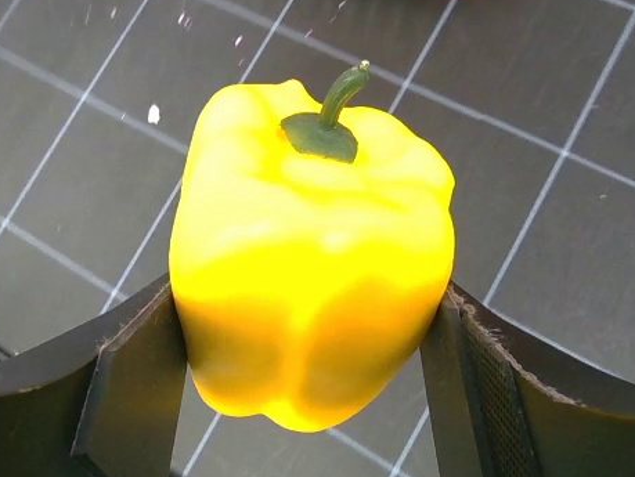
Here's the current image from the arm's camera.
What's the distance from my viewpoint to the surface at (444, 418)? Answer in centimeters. 11.2 centimeters
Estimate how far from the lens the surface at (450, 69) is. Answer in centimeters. 35.4 centimeters
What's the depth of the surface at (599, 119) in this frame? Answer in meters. 0.332 meters
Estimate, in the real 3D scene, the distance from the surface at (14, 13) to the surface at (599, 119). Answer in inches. 17.3 inches
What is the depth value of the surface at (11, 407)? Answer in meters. 0.061 meters
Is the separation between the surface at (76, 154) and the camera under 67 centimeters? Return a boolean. true
